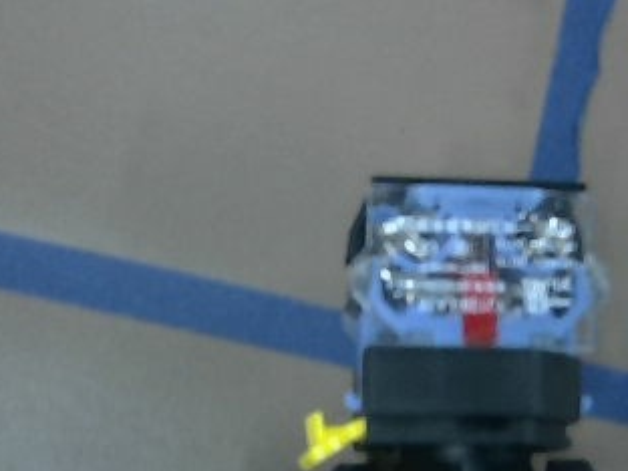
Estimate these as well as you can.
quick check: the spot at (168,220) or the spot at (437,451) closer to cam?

spot at (437,451)

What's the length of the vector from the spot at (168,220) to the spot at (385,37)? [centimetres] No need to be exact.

5

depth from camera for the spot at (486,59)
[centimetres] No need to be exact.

17

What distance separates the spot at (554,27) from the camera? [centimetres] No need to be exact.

18

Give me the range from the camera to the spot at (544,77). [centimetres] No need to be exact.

17

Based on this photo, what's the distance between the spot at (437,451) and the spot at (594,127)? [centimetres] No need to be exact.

7

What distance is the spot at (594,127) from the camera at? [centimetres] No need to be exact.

17

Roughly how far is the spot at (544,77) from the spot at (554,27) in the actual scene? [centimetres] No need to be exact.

1

